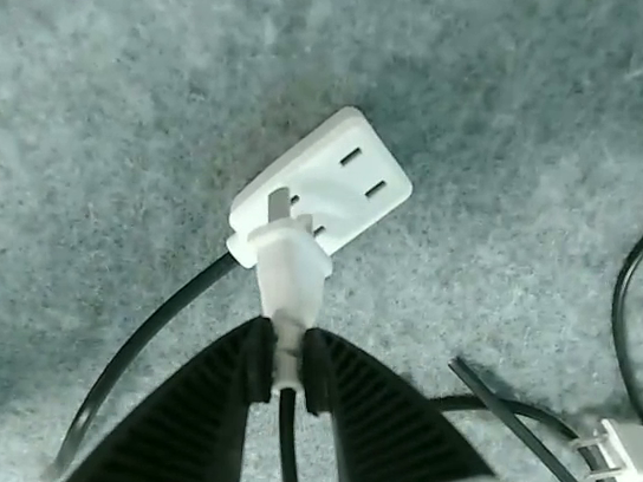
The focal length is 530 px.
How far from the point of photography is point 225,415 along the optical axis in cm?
9.7

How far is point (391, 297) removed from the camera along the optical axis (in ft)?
0.608

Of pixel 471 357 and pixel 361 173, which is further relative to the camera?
pixel 471 357

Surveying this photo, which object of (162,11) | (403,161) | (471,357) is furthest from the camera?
(471,357)

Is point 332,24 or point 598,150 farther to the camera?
point 598,150

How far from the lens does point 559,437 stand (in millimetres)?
218

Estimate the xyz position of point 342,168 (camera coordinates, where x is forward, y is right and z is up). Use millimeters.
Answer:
(147, 6, 20)

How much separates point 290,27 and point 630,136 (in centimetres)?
11.3

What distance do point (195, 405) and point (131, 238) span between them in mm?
85

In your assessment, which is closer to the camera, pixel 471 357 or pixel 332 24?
pixel 332 24

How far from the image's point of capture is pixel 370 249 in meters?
0.177

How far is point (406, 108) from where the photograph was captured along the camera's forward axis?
0.160 metres

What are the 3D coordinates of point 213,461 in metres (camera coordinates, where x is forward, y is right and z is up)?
(0.087, -0.017, -0.036)

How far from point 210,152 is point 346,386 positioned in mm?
87

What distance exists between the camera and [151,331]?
6.95 inches

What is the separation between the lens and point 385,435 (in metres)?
0.091

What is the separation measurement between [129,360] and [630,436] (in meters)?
0.186

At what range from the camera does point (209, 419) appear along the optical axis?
0.310 feet

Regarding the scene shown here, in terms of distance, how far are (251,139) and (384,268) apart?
0.204 ft

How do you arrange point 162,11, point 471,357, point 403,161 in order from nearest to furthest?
1. point 162,11
2. point 403,161
3. point 471,357

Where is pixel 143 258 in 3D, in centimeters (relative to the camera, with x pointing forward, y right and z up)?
(17.0, -5.6, -0.5)

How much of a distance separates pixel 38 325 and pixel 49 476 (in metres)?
0.064

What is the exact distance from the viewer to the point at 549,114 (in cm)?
16.5
